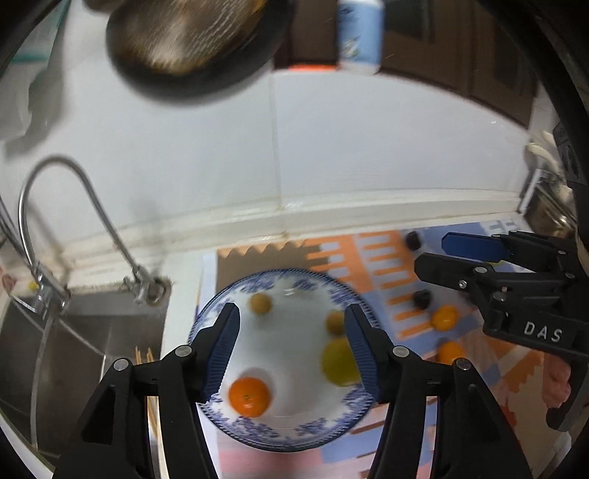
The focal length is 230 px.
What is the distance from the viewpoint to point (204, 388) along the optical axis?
0.207 feet

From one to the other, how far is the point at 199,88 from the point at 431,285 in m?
0.395

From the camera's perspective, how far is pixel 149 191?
282 mm

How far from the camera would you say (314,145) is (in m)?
0.282

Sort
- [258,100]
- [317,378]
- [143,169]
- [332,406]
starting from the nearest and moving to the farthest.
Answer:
[332,406], [317,378], [258,100], [143,169]

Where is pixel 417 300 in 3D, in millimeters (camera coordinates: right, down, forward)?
(157, 62, 247)

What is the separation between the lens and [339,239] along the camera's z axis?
13.67 inches

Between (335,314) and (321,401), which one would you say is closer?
(321,401)

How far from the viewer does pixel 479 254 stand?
4.81 inches

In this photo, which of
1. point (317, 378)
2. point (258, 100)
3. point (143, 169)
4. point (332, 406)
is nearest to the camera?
point (332, 406)

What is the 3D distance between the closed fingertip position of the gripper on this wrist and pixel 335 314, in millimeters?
124

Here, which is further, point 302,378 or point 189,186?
point 189,186

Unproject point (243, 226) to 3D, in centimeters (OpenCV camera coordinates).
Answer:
(-7.4, -3.7, 34.2)

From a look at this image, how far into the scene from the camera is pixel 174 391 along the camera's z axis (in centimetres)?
5.3

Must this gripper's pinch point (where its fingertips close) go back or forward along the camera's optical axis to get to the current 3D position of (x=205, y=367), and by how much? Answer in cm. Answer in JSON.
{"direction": "back", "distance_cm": 6.0}

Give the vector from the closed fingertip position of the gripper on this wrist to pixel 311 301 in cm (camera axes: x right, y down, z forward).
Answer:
(2.4, 2.7, 13.8)

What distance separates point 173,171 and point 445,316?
0.401 m

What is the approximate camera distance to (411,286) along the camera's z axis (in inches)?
11.07

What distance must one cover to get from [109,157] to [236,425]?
370 millimetres

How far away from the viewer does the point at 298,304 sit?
268mm

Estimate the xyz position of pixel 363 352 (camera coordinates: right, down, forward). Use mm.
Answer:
(30, 43, 85)

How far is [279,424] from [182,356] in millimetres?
157

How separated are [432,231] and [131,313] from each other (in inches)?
20.94

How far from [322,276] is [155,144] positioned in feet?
0.936

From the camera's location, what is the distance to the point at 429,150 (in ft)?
0.989

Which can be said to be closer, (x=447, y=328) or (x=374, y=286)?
(x=447, y=328)

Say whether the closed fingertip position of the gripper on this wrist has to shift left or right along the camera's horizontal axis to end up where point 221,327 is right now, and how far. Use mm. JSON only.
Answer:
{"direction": "left", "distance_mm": 31}
